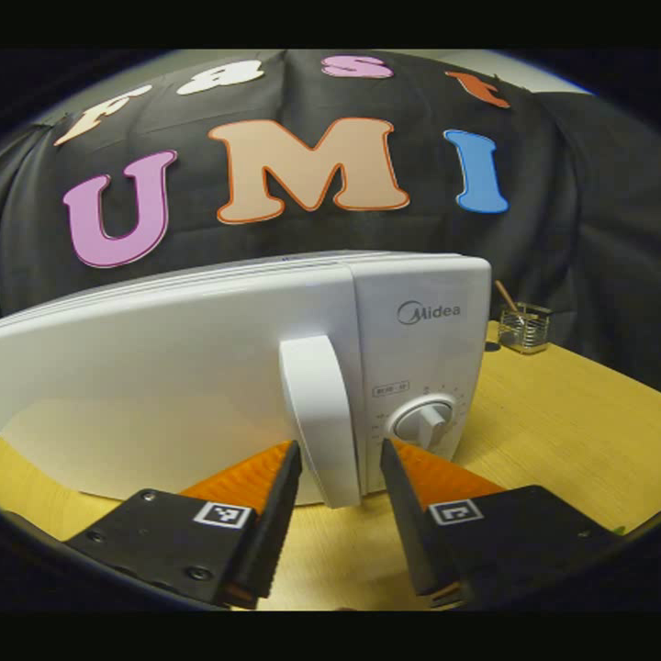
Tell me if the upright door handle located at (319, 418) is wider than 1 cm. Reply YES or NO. YES
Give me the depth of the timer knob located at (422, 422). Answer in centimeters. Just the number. 15.6
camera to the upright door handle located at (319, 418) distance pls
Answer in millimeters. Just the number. 116
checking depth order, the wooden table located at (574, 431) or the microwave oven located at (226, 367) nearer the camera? microwave oven
